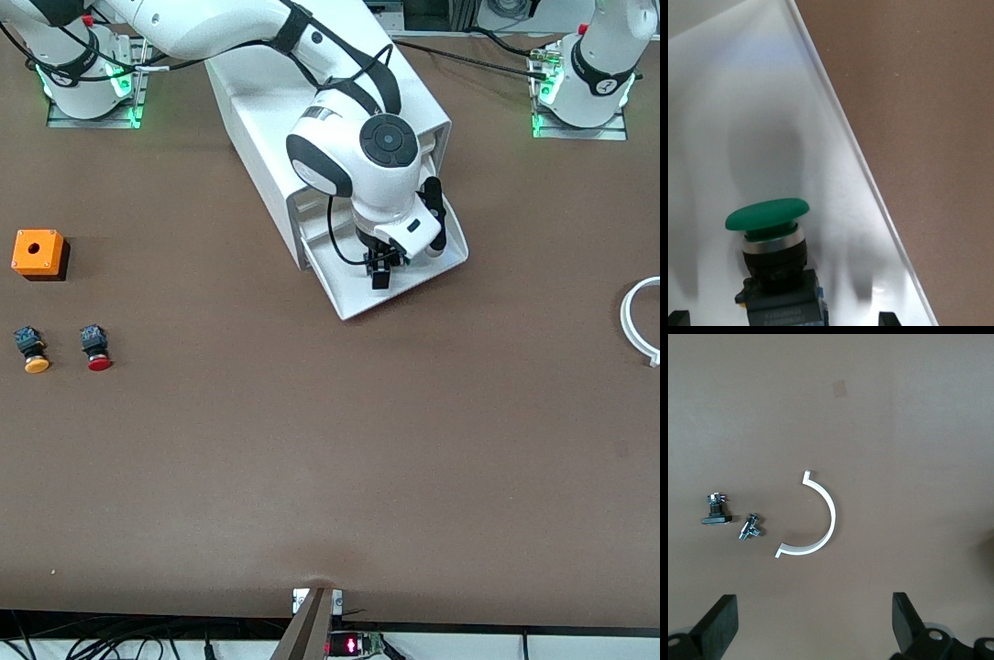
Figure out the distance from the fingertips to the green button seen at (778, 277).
about 0.034 m
